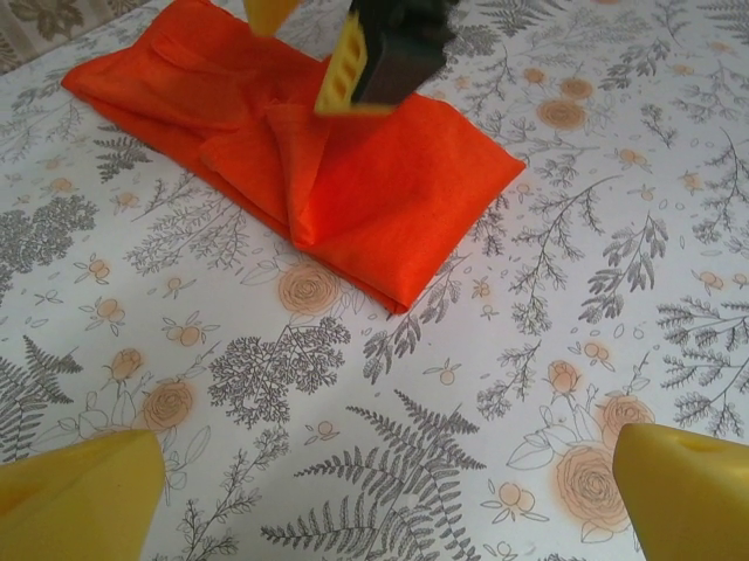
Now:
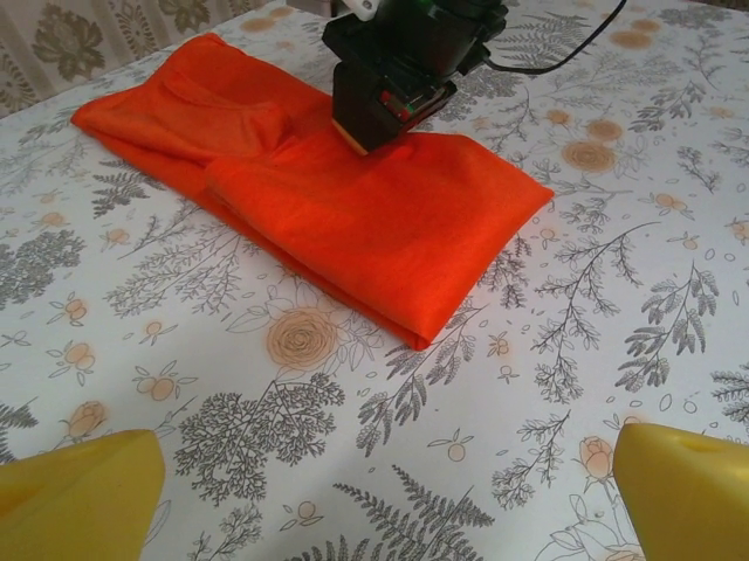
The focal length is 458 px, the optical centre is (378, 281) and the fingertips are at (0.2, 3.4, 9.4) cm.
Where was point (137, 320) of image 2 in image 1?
[158, 277]
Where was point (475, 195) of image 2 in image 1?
[455, 167]
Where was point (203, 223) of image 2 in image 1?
[206, 186]
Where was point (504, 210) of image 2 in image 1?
[481, 183]
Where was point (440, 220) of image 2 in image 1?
[423, 192]
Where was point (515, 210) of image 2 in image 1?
[491, 182]
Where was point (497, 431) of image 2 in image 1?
[481, 359]
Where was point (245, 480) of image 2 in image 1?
[271, 407]
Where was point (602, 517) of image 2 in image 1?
[564, 421]
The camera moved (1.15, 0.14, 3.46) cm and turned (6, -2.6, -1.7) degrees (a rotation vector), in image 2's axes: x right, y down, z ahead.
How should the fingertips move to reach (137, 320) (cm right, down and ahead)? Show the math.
Same point in image 1: (158, 277)
Lens distortion: small
Without the rotation = (158, 277) rotated by (-6, 2.6, 1.7) degrees = (182, 319)
Shift in x = 182 − 137 = 45 px
Pixels from centre = 182 − 378 = -196 px
Depth = (focal length × move right − pixels from centre × move ahead) ÷ shift = (458 × 1.15 − (-196) × 3.46) ÷ 45 = (526.7 − (-678.16)) ÷ 45 = 1204.86 ÷ 45 = 26.8 cm
Right of the camera ≈ -14.3 cm
Down from the camera ≈ 2.3 cm
From the fingertips = (right, down, depth) − fingertips = (-14.3, 2.3, 26.8) − (0.2, 3.4, 9.4) = (-14.5, -1.1, 17.4) cm
Between the fingers? no
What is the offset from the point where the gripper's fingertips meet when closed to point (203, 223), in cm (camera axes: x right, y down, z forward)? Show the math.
Same point in image 1: (206, 186)
Lens distortion: small
Without the rotation = (206, 186) rotated by (-6, 2.6, 1.7) degrees = (234, 232)
Shift in x = 234 − 203 = 31 px
Pixels from centre = 234 − 378 = -144 px
Depth = (focal length × move right − pixels from centre × move ahead) ÷ shift = (458 × 1.15 − (-144) × 3.46) ÷ 31 = (526.7 − (-498.24)) ÷ 31 = 1024.94 ÷ 31 = 33.1 cm
Right of the camera = (x − centre x) × depth ÷ focal length = (203 − 378) × 33.1 ÷ 458 = -12.6 cm
Down from the camera = (y − centre y) × depth ÷ focal length = (223 − 281) × 33.1 ÷ 458 = -4.2 cm
From the fingertips = (right, down, depth) − fingertips = (-12.6, -4.2, 33.1) − (0.2, 3.4, 9.4) = (-12.8, -7.6, 23.7) cm
Between the fingers? no
